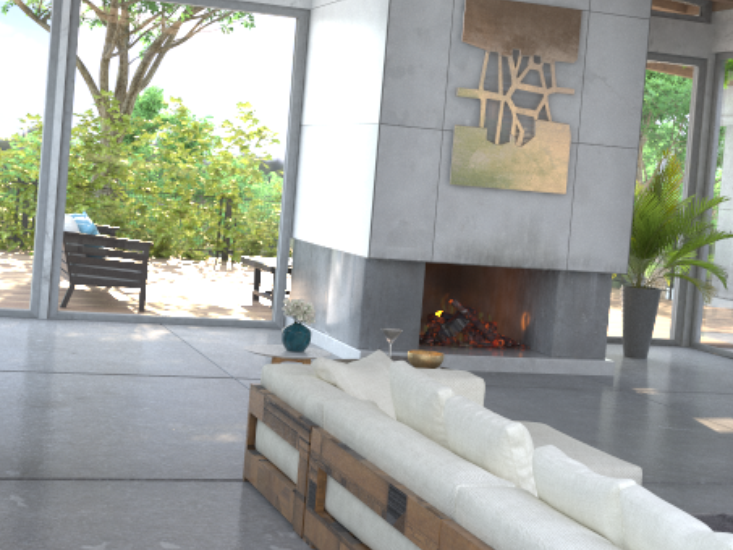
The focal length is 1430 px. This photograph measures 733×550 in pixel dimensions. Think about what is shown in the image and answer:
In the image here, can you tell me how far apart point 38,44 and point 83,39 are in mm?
352

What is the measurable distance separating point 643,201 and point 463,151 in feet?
11.3

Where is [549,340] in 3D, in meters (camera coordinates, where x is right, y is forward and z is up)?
(1.38, 10.75, -0.49)

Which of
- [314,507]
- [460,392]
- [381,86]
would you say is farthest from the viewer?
[381,86]

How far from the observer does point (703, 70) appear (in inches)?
515

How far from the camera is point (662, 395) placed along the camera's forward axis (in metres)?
9.87

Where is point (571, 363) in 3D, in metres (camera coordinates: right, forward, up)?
(1.53, 10.61, -0.65)

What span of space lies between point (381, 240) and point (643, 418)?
234 cm

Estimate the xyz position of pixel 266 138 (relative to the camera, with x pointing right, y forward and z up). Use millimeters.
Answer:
(-831, 11956, 1139)

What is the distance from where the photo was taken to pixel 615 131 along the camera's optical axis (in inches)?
415

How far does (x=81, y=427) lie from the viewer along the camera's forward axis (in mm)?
7120

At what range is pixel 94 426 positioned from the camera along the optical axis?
7.19 meters

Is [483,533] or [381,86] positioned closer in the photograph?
[483,533]

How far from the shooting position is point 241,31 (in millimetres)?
11810

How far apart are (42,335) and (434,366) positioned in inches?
180

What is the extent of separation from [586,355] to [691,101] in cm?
349

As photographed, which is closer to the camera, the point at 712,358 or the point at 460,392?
the point at 460,392

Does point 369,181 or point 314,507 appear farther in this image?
point 369,181

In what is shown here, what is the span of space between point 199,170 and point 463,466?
7.96 meters

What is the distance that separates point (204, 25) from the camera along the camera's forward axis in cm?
1171

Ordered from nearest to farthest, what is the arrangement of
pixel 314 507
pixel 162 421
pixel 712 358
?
pixel 314 507, pixel 162 421, pixel 712 358

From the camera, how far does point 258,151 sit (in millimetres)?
11945

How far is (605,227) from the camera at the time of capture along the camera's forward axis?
34.8ft
